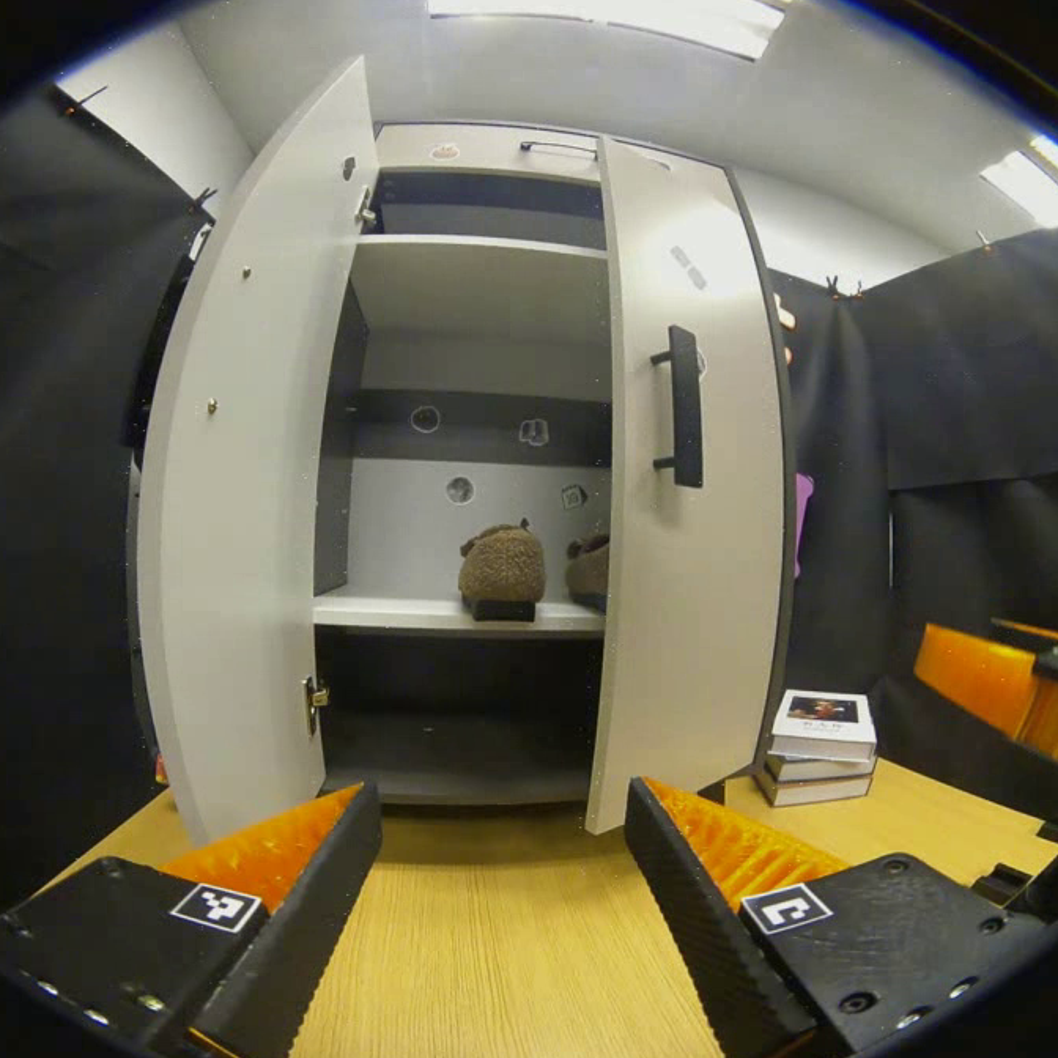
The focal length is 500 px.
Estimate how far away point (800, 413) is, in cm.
99.4
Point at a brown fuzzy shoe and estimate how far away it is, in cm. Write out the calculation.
Pixel: (499, 554)
Edge pixels: (460, 570), (543, 570)
Size in the image = 543 - 460 = 83 px
Actual size ~ 6.9 cm
Distance from the camera = focal length * actual size / size in the image = 500 * 6.9 / 83 = 41.6 cm
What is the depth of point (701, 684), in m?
0.32
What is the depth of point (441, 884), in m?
0.41
